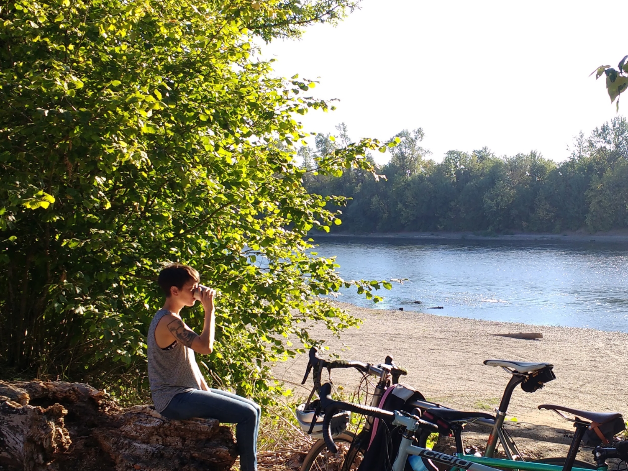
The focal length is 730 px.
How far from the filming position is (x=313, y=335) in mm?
19735

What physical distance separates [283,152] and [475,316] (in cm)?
2402

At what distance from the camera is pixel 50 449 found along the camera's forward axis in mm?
4882

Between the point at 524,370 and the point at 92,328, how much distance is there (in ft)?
12.1

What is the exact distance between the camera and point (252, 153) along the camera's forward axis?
21.5 ft

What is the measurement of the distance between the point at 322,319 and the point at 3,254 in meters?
2.73

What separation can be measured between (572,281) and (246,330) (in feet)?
132

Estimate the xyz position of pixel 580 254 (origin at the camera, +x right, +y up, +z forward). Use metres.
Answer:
(24.74, -1.77, 65.38)

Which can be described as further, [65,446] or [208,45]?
[208,45]

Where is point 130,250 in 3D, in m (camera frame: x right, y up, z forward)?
(-1.40, -0.12, 5.77)

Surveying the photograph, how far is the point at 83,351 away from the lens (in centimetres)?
732

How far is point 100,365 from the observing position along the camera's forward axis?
7373 mm

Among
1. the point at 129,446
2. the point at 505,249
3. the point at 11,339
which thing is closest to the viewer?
the point at 129,446

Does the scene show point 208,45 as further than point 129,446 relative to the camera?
Yes

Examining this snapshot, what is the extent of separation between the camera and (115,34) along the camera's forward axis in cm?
621

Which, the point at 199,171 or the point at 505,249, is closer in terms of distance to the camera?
the point at 199,171

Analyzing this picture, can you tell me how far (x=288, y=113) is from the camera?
6931 mm

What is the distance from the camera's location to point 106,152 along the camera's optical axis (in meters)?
5.44

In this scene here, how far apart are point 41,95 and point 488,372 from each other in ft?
37.7

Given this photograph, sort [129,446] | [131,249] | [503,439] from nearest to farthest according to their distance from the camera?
[503,439], [129,446], [131,249]

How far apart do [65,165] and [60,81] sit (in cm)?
70

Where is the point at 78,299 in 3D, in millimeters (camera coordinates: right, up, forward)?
(-1769, -491, 5697)

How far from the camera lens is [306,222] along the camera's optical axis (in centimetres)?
664
